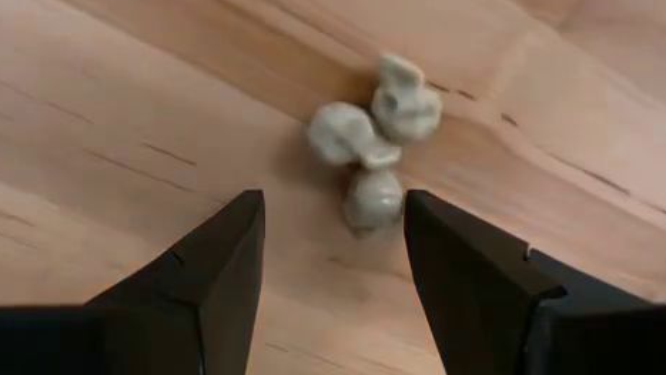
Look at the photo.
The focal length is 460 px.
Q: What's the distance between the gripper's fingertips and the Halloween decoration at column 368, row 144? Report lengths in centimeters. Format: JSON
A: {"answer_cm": 1.9}
